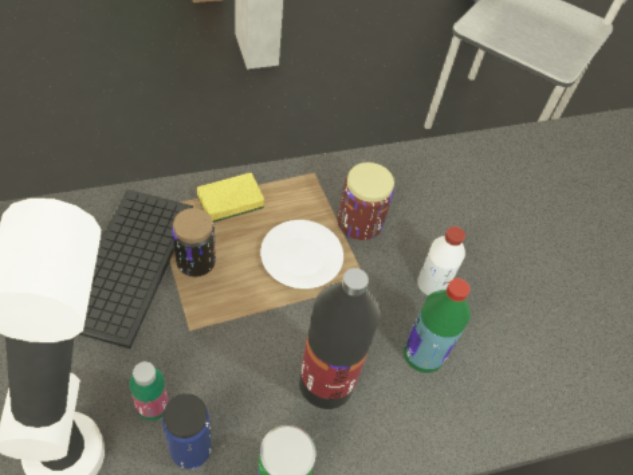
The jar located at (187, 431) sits 836 millimetres from the camera.
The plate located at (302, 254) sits 1184 millimetres from the camera.
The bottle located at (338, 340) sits 837 millimetres from the camera.
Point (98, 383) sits 1007 millimetres from the camera.
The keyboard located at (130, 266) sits 1116 millimetres from the camera.
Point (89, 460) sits 904 millimetres from the camera.
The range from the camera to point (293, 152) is 2464 millimetres.
